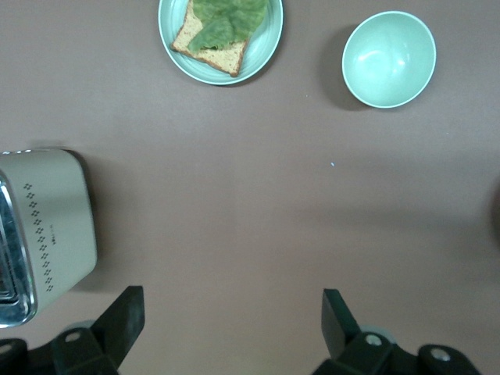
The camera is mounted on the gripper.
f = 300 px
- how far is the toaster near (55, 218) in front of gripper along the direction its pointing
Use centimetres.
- 30.4 centimetres.
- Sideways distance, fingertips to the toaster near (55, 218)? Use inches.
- Left 11.7 inches.
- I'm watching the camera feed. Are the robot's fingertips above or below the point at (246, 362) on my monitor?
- Above.
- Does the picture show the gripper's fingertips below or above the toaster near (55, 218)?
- Below.
